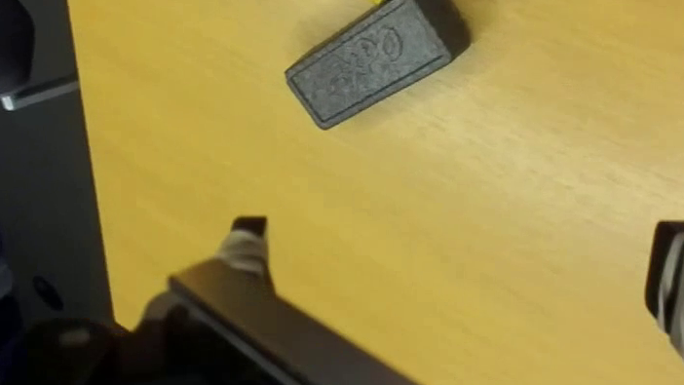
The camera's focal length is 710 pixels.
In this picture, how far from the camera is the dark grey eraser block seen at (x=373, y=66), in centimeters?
43.8cm
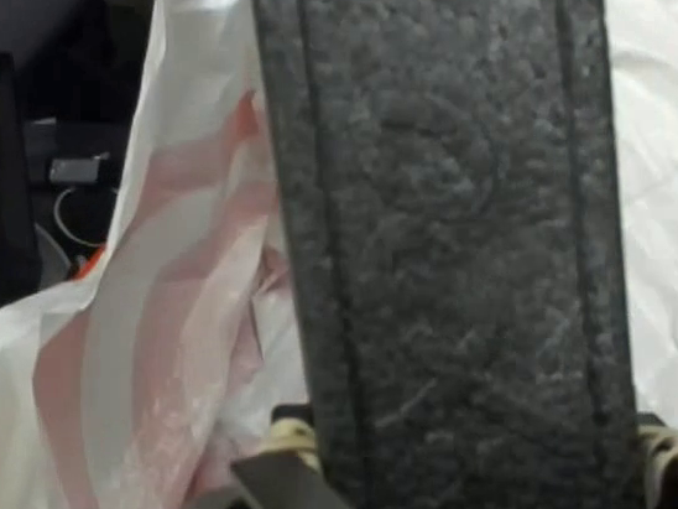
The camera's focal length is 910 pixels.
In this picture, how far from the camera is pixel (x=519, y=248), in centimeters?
14.1cm
